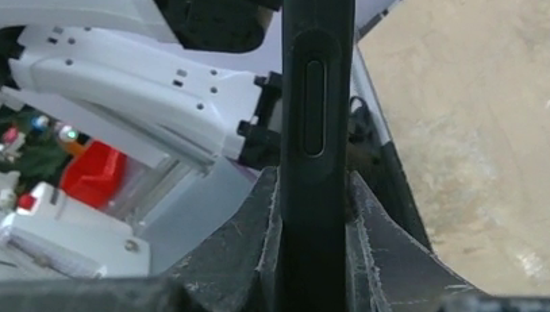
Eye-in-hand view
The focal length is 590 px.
Input: Length of the straight line joining the spot at pixel (431, 141) and the spot at pixel (12, 243)? (Unit: cm)
Output: Looks like 56.9 centimeters.
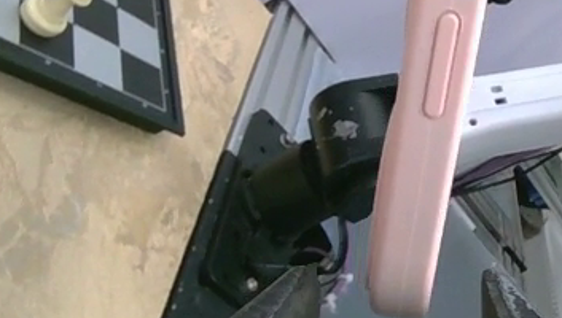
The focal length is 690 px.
Input: Length of the straight line joining the spot at pixel (284, 232) and the spot at pixel (500, 121)? (Unit: cm)
Output: Looks like 18.8 centimeters.
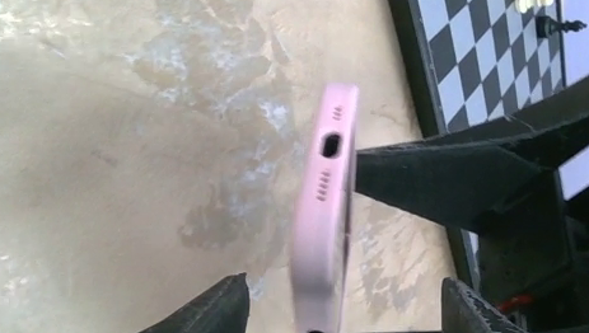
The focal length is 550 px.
Input: Length of the straight line joining the spot at pixel (424, 252) and the spot at pixel (435, 177)? (Unit: cm)
Output: Looks like 26.5 centimeters.
